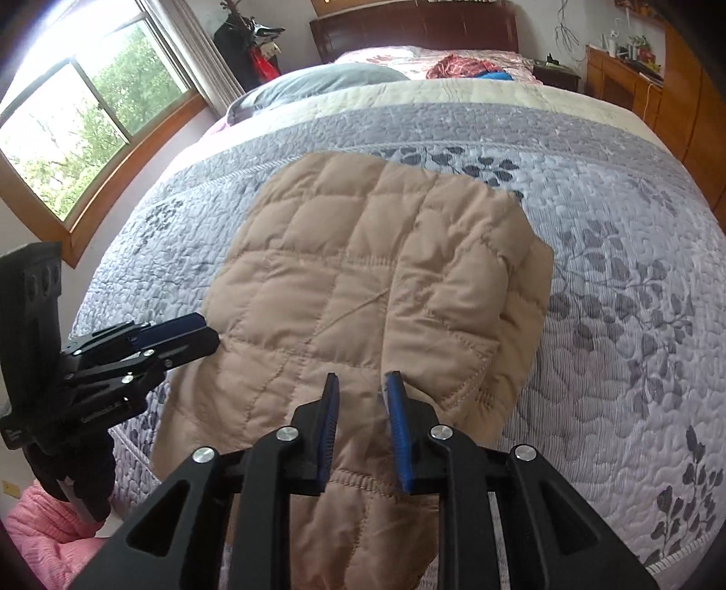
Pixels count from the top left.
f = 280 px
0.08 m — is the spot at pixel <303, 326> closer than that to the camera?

Nope.

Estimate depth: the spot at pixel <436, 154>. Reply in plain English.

It's 0.31 m away.

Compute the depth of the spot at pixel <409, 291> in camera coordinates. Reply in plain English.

It's about 0.14 m away.

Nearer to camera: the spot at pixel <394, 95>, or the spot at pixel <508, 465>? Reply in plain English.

the spot at pixel <508, 465>

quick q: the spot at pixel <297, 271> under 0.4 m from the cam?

Yep.

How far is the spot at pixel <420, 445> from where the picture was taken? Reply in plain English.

It's 0.08 m away.

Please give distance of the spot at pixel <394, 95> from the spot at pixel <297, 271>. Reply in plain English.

The distance is about 0.51 m.

